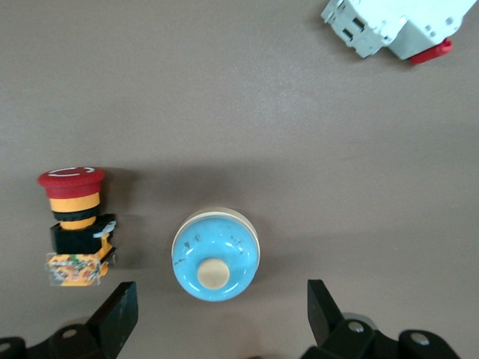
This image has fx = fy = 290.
Q1. What is the lateral distance, with direction, from the gripper tips to the red emergency button at [72, 224]? I need it in mm. No need to be exact.
A1. 98 mm to the left

Q2. How far forward must the end effector still travel before its fingertips come level with the red emergency button at [72, 224]? I need it in mm. No need to be exact.
A2. 27 mm

Q3. To aim straight at the red emergency button at [72, 224], how far up or down in the tool frame should the gripper travel? I need it in mm. No need to be exact.
A3. 28 mm up

